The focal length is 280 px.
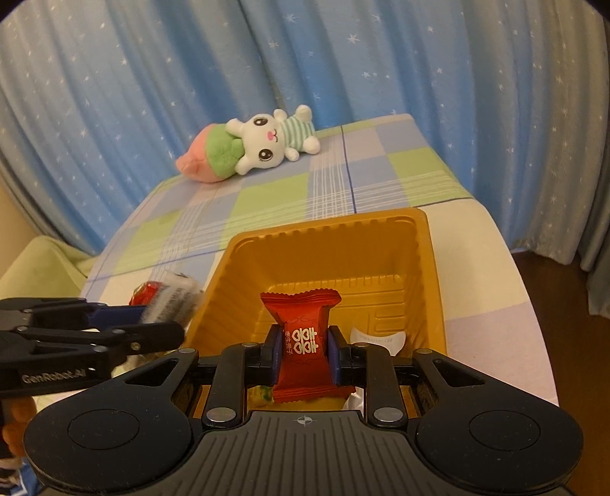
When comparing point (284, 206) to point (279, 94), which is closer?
point (284, 206)

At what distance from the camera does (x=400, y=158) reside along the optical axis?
453mm

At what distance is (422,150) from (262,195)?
307 mm

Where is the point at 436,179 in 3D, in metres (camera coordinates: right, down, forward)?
(0.198, -0.125, 0.380)

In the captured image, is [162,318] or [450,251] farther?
[450,251]

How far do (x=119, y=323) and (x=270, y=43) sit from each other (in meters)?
0.717

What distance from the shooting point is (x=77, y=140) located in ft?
2.470

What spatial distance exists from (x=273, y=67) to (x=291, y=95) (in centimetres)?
9.5

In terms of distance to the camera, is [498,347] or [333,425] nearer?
[333,425]

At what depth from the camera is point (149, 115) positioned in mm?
723

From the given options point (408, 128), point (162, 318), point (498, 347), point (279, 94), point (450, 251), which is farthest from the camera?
point (279, 94)

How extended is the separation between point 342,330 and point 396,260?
9.0 centimetres

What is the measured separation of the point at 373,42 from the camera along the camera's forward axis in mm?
526

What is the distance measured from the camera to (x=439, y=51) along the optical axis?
0.549 m

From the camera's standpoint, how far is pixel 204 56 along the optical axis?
63.9cm

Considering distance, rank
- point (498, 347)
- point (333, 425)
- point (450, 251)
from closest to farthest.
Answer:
point (333, 425)
point (498, 347)
point (450, 251)

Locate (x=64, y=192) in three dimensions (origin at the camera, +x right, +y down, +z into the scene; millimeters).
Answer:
(-1114, -332, 954)

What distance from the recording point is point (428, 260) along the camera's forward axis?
0.689ft

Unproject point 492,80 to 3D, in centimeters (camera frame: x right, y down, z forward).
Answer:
(50.6, -49.1, 51.9)

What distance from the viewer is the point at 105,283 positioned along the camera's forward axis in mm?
512

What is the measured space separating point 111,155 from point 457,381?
3.827 ft

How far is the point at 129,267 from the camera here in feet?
1.684

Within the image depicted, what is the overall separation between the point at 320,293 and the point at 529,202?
3.776ft
